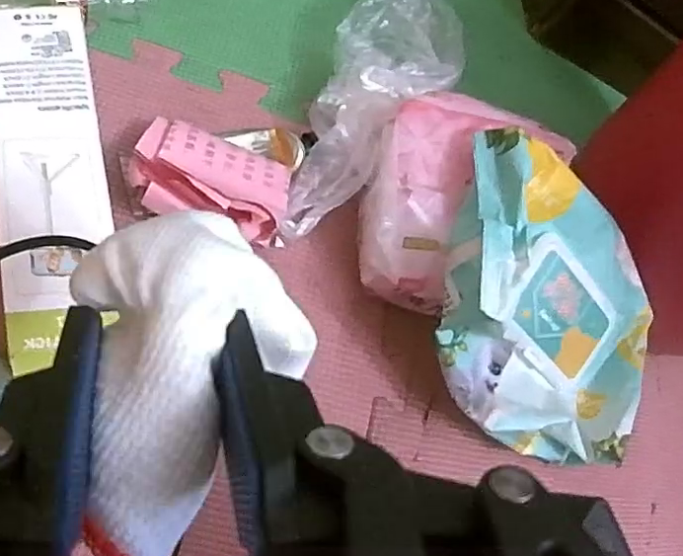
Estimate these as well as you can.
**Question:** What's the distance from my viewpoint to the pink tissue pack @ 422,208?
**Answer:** 31.1cm.

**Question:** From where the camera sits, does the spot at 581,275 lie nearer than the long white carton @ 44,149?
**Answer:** Nope.

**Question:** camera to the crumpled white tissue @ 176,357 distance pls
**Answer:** 10.2cm.

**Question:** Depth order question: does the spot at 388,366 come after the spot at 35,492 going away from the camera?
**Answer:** Yep.

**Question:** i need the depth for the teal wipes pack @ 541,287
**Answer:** 33.5cm.

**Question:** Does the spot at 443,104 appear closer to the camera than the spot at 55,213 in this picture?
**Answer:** Nope.

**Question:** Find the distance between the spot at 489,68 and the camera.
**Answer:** 48.1cm.

